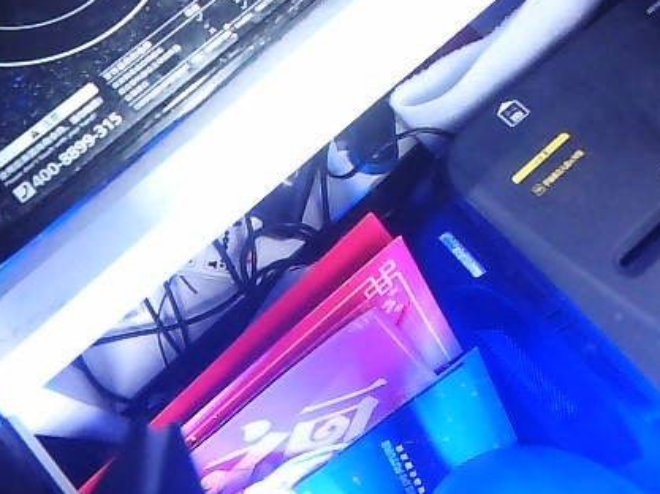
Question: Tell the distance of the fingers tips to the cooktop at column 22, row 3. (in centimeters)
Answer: 30.9 cm.

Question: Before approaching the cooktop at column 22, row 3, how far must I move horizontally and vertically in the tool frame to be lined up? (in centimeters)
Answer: Left: 9.8 cm, then down: 3.5 cm.

